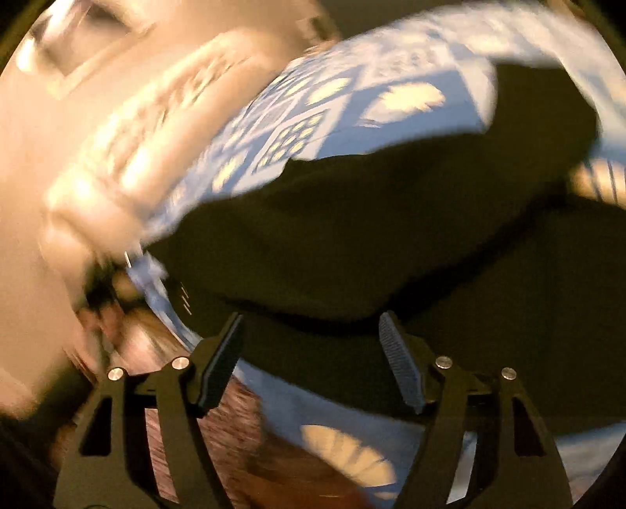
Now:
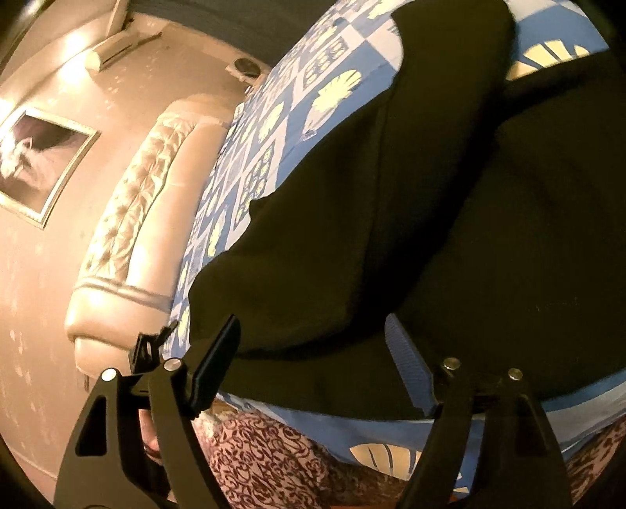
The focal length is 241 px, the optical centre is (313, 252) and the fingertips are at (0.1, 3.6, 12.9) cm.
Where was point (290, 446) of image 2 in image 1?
[236, 404]
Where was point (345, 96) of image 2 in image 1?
[421, 109]
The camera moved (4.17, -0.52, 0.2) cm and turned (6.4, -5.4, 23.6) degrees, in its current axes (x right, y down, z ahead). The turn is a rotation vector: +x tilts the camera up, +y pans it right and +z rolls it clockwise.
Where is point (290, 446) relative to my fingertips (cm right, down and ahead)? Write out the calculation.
Same point in image 1: (236, 404)
Lens distortion: too large to triangulate
Depth by eye ≈ 21.8 cm
Right of the camera ≈ -2.8 cm
Down from the camera ≈ 23.3 cm
Offset = (right, down, depth) - fingertips = (-2.8, 23.3, 21.8) - (0.1, 3.6, 12.9) = (-2.9, 19.7, 8.9) cm
Between the fingers? no
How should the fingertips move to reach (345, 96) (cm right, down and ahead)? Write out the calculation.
Same point in image 1: (421, 109)
Lens distortion: too large to triangulate
Depth by eye ≈ 25.5 cm
Right of the camera ≈ 3.9 cm
Down from the camera ≈ -19.5 cm
Offset = (right, down, depth) - fingertips = (3.9, -19.5, 25.5) - (0.1, 3.6, 12.9) = (3.8, -23.1, 12.6) cm
Between the fingers? no
